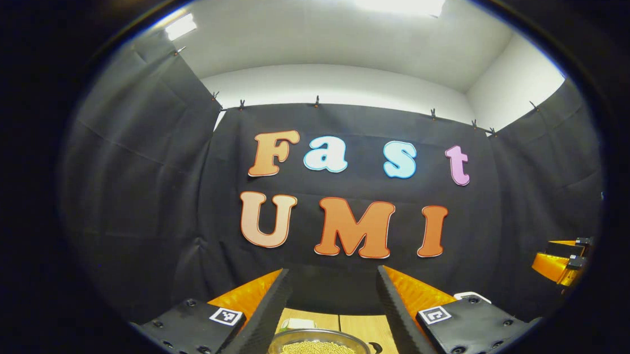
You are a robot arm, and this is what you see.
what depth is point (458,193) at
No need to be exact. 78 centimeters
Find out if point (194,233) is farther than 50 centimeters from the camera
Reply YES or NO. YES
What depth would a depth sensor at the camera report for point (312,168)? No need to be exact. 94 centimeters
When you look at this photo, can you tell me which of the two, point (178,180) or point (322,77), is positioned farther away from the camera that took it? point (322,77)
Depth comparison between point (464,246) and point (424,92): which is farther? point (424,92)
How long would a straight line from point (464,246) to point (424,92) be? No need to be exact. 227 centimeters
